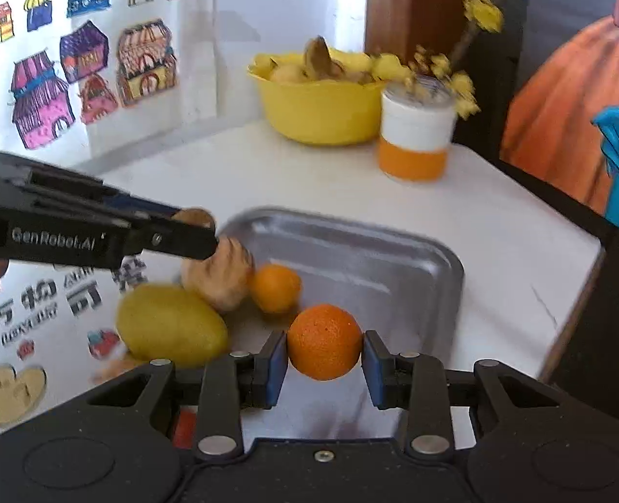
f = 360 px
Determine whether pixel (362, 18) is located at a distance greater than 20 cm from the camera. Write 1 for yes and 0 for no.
1
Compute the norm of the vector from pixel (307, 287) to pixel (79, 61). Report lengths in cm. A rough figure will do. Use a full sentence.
The segment joining pixel (307, 287) and pixel (79, 61) has a length of 36 cm.
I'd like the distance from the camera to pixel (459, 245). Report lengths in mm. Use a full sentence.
Pixel (459, 245) has a depth from the camera of 313 mm.
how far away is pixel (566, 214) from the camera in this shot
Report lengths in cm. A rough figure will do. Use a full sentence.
The depth of pixel (566, 214) is 56 cm.
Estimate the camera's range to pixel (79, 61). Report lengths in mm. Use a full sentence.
The estimated depth of pixel (79, 61) from the camera is 309 mm.
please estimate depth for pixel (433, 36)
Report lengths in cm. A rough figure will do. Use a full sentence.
From the lens, pixel (433, 36) is about 47 cm away.
